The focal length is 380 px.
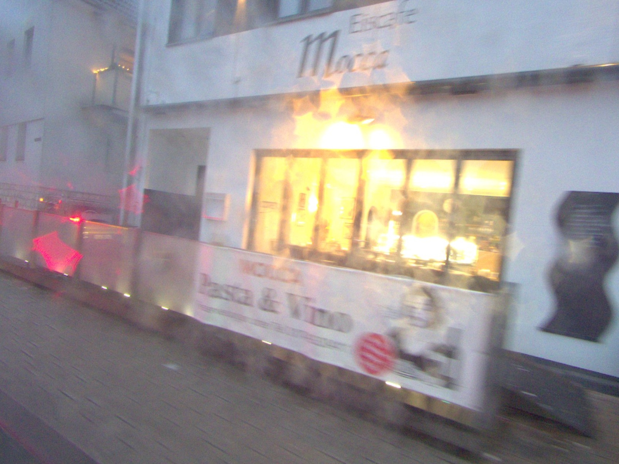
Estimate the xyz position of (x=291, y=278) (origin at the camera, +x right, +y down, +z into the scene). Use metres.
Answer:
(-0.16, 0.41, 3.49)

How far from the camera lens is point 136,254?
481 centimetres

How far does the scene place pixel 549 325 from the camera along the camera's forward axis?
13.8 feet

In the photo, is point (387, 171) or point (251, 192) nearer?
point (251, 192)

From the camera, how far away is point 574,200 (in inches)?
163

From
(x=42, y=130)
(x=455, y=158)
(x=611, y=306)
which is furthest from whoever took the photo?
(x=42, y=130)

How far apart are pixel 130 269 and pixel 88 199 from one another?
935cm

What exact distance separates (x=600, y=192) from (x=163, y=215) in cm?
822

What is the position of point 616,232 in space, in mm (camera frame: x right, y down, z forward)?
(3305, 6, 3904)

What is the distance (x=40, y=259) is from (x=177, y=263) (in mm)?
3384

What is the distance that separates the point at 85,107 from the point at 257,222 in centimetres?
897

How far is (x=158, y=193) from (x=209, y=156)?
139 centimetres

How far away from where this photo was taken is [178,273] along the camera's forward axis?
4.44m

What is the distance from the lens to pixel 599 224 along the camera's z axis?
399 centimetres

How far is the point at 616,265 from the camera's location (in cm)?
389

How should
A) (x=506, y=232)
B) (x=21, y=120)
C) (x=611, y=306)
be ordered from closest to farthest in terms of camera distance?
(x=611, y=306) < (x=506, y=232) < (x=21, y=120)

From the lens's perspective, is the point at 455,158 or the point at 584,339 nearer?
the point at 584,339

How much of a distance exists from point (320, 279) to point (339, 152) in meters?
3.11

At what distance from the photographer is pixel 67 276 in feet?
19.3

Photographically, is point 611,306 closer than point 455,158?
Yes

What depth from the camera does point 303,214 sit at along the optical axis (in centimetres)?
972

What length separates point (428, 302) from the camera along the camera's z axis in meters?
2.74

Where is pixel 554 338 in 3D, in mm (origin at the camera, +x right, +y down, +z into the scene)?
(2812, 1177, 4185)
